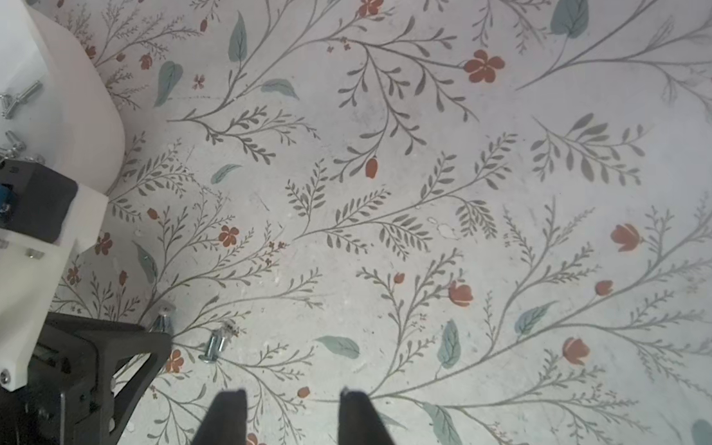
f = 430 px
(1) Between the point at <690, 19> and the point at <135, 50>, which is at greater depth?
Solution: point at <135, 50>
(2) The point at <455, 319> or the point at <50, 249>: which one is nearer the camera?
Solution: point at <50, 249>
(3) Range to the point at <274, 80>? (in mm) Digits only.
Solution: 270
